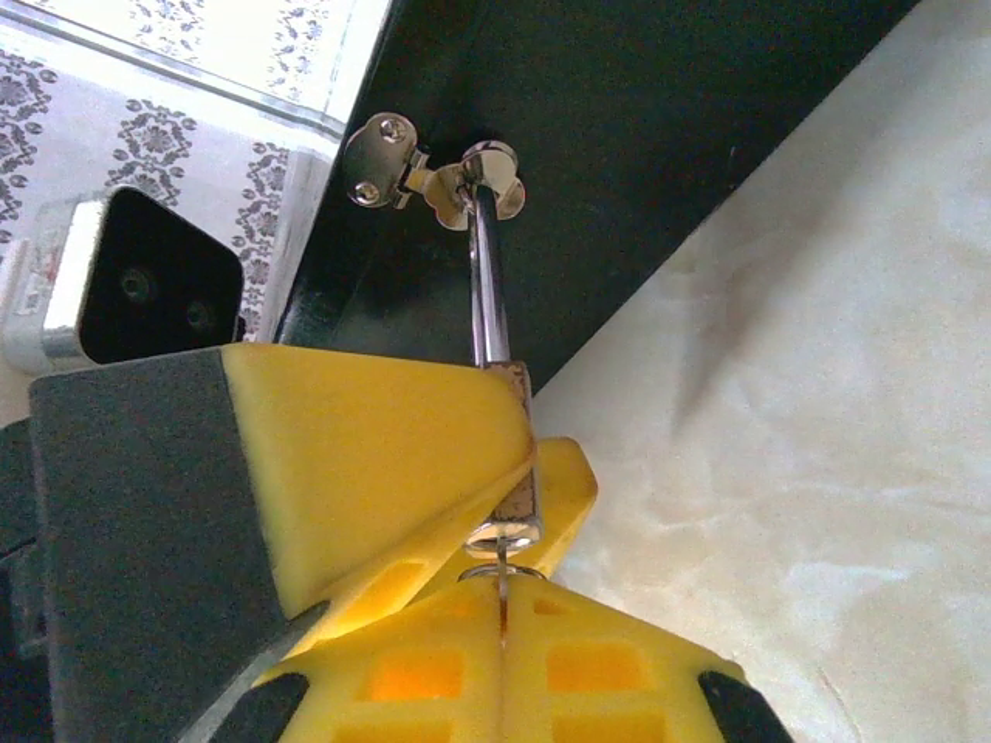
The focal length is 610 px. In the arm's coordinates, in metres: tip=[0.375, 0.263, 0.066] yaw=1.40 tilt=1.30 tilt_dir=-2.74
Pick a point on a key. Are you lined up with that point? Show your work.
Key: pixel (516, 500)
Where the gripper would land, going straight down: (499, 608)
Error right in the picture: about 0.009 m
Error up in the picture: about 0.015 m
Picture right, in the arm's axes = (cos(yaw), sin(yaw)) = (cos(1.40), sin(1.40)) = (0.170, 0.985)
Picture up, in the arm's axes = (-sin(yaw), cos(yaw)) = (-0.985, 0.170)
Move = error right * picture right + error up * picture up = 0.009 * (0.170, 0.985) + 0.015 * (-0.985, 0.170) = (-0.013, 0.011) m
Goal = tip + move = (0.375, 0.263) + (-0.013, 0.011) = (0.362, 0.274) m
Distance to move = sqrt((-0.013)^2 + 0.011^2) = 0.017 m
Lined up (within 0.02 m)? 0.017 < 0.02, so yes
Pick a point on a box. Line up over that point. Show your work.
Box: pixel (651, 140)
Where the gripper would land, going straight down: (499, 608)
Error right in the picture: about 0.026 m
Error up in the picture: about 0.088 m
Picture right, in the arm's axes = (cos(yaw), sin(yaw)) = (cos(1.40), sin(1.40)) = (0.170, 0.985)
Picture up, in the arm's axes = (-sin(yaw), cos(yaw)) = (-0.985, 0.170)
Move = error right * picture right + error up * picture up = 0.026 * (0.170, 0.985) + 0.088 * (-0.985, 0.170) = (-0.082, 0.041) m
Goal = tip + move = (0.375, 0.263) + (-0.082, 0.041) = (0.293, 0.304) m
Distance to move = sqrt((-0.082)^2 + 0.041^2) = 0.092 m
Lined up before moving (within 0.02 m)? 0.092 >= 0.02, so no
